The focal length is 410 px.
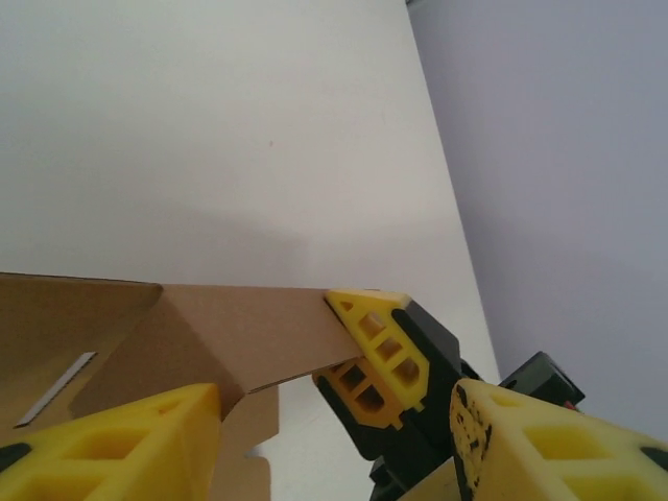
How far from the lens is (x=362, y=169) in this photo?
454 millimetres

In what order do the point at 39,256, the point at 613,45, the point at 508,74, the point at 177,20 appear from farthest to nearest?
the point at 508,74
the point at 613,45
the point at 177,20
the point at 39,256

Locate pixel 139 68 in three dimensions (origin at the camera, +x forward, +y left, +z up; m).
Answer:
(0.272, 0.128, 0.122)

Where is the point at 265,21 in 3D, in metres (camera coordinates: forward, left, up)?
(0.375, 0.060, 0.212)

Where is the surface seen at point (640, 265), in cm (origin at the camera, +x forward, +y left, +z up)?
(55.1, -42.2, -2.0)

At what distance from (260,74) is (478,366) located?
19.17 inches

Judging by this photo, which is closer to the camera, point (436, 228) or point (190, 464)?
point (190, 464)

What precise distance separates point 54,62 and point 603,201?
2.077 ft

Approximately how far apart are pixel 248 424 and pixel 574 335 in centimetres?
53.8

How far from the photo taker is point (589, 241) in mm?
581

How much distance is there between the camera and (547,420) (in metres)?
0.074

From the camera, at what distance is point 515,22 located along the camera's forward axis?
590 mm

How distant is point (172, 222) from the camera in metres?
0.271

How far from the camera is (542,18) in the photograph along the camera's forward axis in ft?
1.869

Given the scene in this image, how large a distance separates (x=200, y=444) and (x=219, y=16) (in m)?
0.346

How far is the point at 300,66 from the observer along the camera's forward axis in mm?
403

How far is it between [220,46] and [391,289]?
290 mm

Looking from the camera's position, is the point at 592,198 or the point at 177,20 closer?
the point at 177,20

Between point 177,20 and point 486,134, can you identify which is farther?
point 486,134

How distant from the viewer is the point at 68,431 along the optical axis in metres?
0.072

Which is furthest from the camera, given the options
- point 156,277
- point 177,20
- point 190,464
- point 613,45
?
point 613,45

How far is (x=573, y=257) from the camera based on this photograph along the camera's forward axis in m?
0.596

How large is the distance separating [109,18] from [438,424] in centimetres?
30.5
